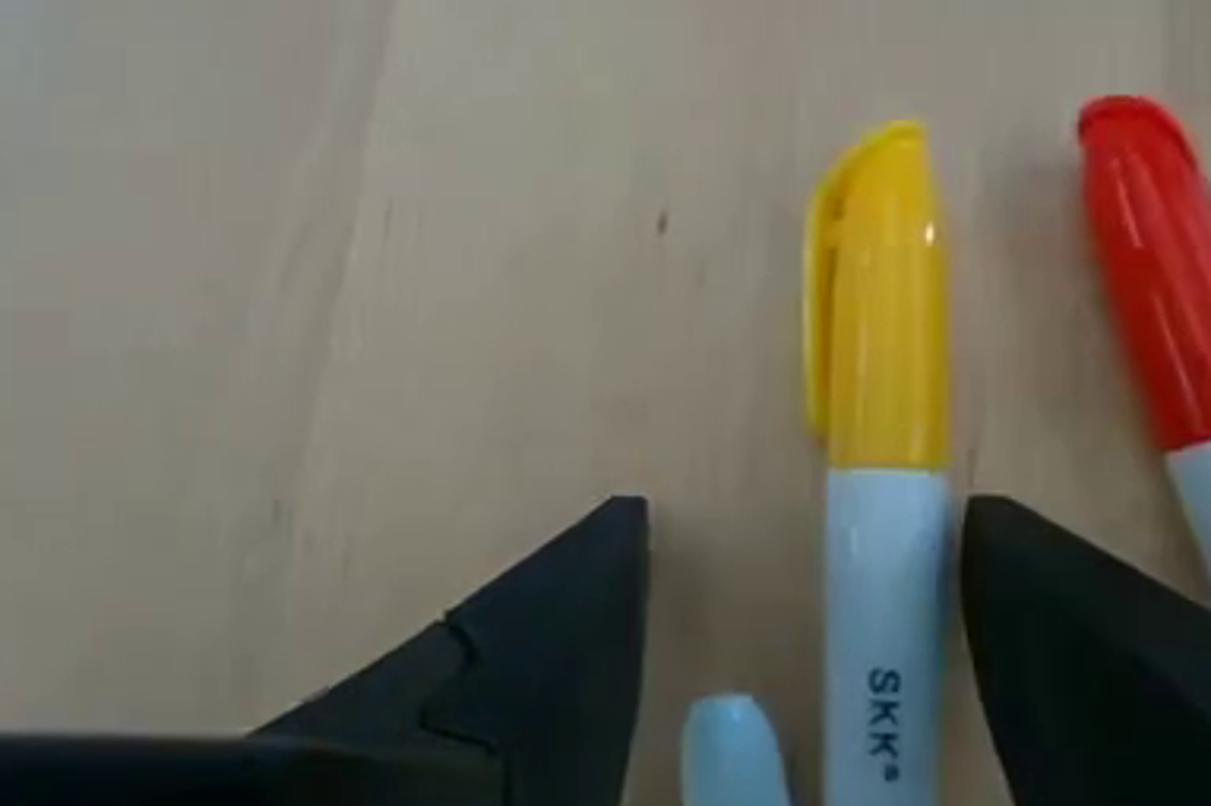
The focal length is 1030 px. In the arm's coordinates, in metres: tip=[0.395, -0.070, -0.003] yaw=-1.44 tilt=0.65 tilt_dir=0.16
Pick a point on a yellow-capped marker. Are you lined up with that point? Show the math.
Yellow-capped marker: at (877, 393)
Where the gripper would land if lowered vertically: (787, 549)
Gap right in the picture ≈ 0.009 m
Gap up in the picture ≈ 0.014 m
Picture right, in the arm's axes = (cos(yaw), sin(yaw)) = (cos(-1.44), sin(-1.44)) = (0.130, -0.991)
Picture up, in the arm's axes = (-sin(yaw), cos(yaw)) = (0.991, 0.130)
Move = gap right * picture right + gap up * picture up = 0.009 * (0.130, -0.991) + 0.014 * (0.991, 0.130) = (0.015, -0.007) m
Target = tip + move = (0.395, -0.070) + (0.015, -0.007) = (0.410, -0.077) m
Length of the move = sqrt(0.015^2 + (-0.007)^2) = 0.017 m
Lined up (within 0.02 m)? 0.017 < 0.02, so yes
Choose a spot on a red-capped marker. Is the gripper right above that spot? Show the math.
Red-capped marker: at (1190, 333)
Where the gripper would land if lowered vertically: (787, 549)
Gap right in the picture ≈ 0.040 m
Gap up in the picture ≈ 0.020 m
Picture right, in the arm's axes = (cos(yaw), sin(yaw)) = (cos(-1.44), sin(-1.44)) = (0.130, -0.991)
Picture up, in the arm's axes = (-sin(yaw), cos(yaw)) = (0.991, 0.130)
Move = gap right * picture right + gap up * picture up = 0.040 * (0.130, -0.991) + 0.020 * (0.991, 0.130) = (0.025, -0.037) m
Target = tip + move = (0.395, -0.070) + (0.025, -0.037) = (0.420, -0.107) m
Length of the move = sqrt(0.025^2 + (-0.037)^2) = 0.045 m
Lined up (within 0.02 m)? 0.045 >= 0.02, so no
